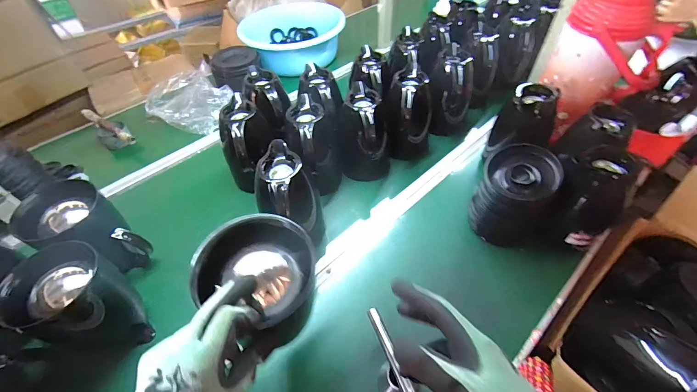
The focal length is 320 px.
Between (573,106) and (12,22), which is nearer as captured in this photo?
(573,106)

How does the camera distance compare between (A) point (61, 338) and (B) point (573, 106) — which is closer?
(A) point (61, 338)

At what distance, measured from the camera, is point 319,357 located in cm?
52.7

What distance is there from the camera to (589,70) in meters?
0.704

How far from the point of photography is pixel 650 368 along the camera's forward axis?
51.0 centimetres

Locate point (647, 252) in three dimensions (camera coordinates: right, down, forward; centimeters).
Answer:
(64.1, 12.1, 67.7)

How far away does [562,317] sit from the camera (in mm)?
584

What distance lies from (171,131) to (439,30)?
0.894m

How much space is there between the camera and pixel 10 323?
43.5cm

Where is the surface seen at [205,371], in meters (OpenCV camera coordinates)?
(-0.109, 0.134, 0.242)

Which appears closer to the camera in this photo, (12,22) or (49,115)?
(12,22)

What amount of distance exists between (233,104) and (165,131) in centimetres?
47.5

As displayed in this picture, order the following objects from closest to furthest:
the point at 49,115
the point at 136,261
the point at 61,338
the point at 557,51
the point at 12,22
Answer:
1. the point at 61,338
2. the point at 136,261
3. the point at 557,51
4. the point at 12,22
5. the point at 49,115

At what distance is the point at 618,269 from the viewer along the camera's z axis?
0.689 meters

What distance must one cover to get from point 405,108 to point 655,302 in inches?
26.02

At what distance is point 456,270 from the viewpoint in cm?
64.9

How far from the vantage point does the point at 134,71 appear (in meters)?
1.449

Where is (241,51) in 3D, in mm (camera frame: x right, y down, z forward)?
(-353, -476, 1042)

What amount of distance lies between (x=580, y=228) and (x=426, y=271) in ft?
0.993

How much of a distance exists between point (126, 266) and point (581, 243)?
0.899 meters

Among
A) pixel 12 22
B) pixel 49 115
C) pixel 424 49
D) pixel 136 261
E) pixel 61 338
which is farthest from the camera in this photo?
pixel 49 115

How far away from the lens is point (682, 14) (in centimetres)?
108.8

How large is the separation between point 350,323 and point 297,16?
1.235 meters
